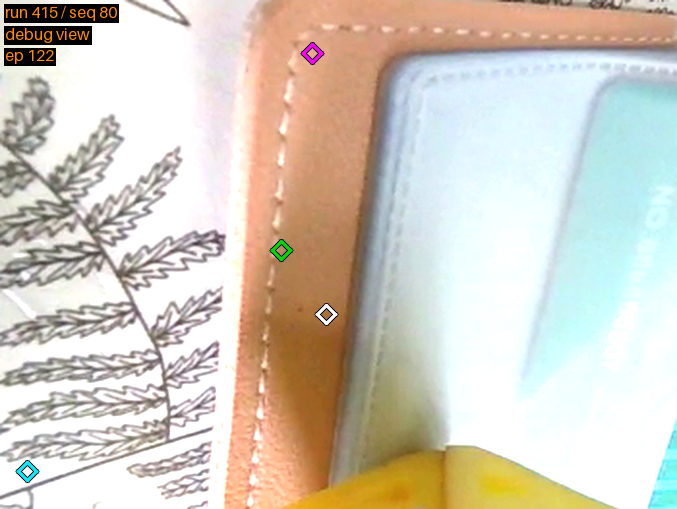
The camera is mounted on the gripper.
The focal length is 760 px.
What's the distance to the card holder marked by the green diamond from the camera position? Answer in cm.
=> 7.2
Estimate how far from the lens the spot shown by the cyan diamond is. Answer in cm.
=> 7.5
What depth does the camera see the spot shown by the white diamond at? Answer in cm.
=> 7.8
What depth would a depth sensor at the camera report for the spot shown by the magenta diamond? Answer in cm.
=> 6.6
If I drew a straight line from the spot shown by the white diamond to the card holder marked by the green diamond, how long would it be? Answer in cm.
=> 0.9
